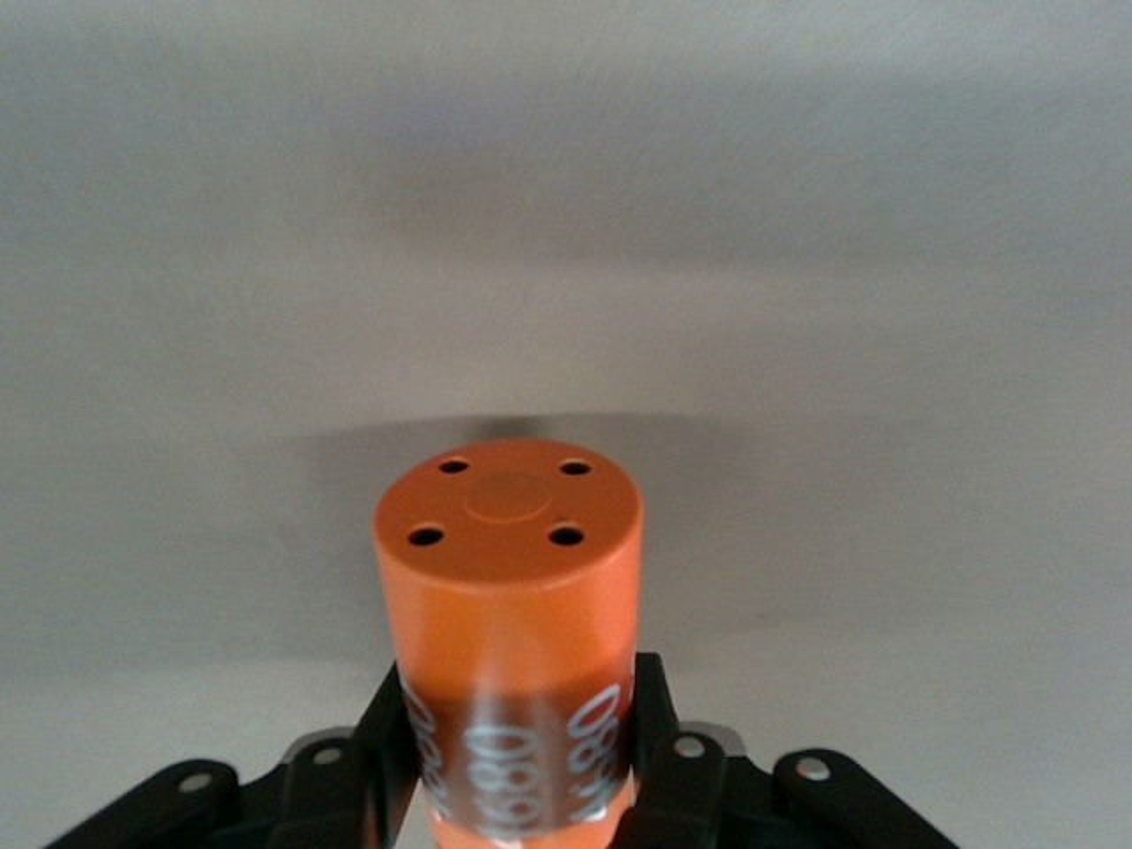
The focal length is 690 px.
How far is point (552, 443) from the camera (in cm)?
13.4
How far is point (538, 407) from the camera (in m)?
0.149
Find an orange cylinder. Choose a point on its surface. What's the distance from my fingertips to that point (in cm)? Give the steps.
Where the fingertips would meet: at (528, 691), depth: about 16.4 cm
Orange cylinder: at (508, 538), depth: about 10.6 cm
Forward = object depth - fingertip depth = 10.6 - 16.4 = -5.8 cm
Right of the fingertips: about 0.1 cm
Down from the fingertips: about -4.6 cm
Distance = sqrt(forward^2 + right^2 + down^2) = sqrt((-5.8)^2 + 0.1^2 + (-4.6)^2) = 7.4 cm
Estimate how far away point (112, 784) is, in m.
0.189
